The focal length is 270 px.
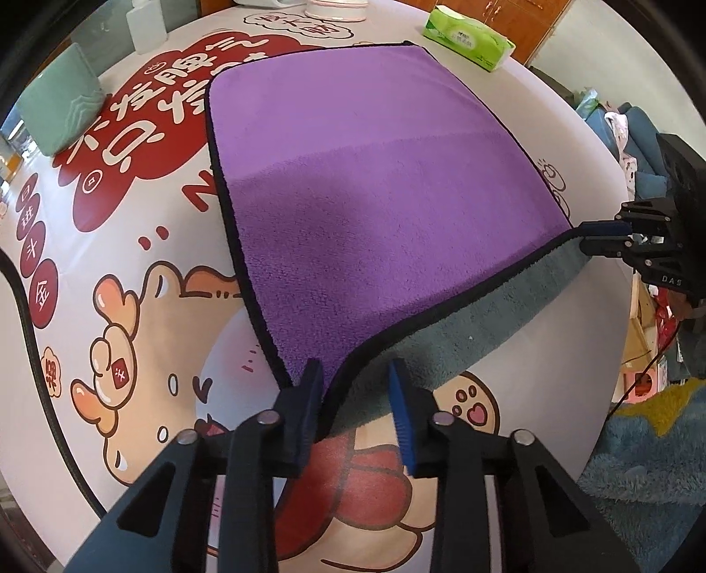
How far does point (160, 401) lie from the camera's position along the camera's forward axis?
0.12 m

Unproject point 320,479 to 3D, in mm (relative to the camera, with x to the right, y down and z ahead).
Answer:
(-17, 100, 125)

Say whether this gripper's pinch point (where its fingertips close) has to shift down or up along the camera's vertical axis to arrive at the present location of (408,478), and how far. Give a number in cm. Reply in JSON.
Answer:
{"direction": "down", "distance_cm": 7.1}

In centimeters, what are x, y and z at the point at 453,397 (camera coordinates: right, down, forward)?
(6.2, 5.9, 14.8)

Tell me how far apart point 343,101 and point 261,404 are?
23.6 cm

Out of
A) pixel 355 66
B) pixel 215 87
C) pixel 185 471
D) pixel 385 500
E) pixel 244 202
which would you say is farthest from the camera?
pixel 355 66

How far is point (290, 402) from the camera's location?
0.290ft

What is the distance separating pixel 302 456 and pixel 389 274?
11.0 centimetres

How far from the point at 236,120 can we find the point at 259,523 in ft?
0.78

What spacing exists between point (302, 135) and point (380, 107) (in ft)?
0.26

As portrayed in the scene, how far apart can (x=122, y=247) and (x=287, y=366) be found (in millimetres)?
142

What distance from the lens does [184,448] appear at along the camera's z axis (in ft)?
0.20

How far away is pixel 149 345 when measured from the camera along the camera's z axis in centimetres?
12.6

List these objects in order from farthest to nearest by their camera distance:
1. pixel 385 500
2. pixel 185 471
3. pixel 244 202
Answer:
pixel 244 202
pixel 385 500
pixel 185 471

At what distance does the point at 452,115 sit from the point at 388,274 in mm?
190

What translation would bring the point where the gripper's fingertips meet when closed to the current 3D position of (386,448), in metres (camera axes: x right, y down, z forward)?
(0.020, 0.049, 0.004)

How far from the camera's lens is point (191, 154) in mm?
160

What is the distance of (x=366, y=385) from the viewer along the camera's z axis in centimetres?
11.7

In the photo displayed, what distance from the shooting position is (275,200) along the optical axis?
15.5 cm

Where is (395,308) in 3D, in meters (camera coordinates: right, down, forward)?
(0.025, 0.006, 0.150)

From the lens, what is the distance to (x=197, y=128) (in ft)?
0.55

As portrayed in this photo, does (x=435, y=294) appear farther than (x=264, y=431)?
Yes

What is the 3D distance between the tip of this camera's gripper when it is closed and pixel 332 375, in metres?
0.01

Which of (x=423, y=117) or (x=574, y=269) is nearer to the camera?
(x=574, y=269)

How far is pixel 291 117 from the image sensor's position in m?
0.17

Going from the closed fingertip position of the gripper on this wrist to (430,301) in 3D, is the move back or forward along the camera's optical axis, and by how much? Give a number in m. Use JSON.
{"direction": "forward", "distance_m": 0.024}

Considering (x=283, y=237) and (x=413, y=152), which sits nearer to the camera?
(x=283, y=237)
